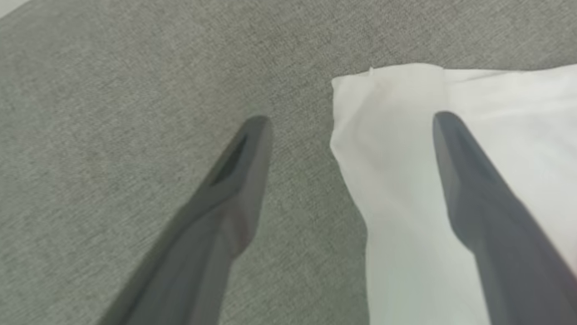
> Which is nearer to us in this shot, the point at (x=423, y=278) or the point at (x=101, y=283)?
The point at (x=423, y=278)
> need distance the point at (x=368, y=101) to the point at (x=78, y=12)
14.1 centimetres
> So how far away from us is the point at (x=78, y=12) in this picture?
20.0 centimetres
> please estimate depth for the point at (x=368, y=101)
17.1 centimetres
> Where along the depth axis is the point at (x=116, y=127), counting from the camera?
19.2 centimetres
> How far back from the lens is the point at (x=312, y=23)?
17.9 centimetres
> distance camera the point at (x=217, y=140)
18.3 centimetres
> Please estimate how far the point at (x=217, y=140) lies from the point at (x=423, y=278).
10.3 centimetres
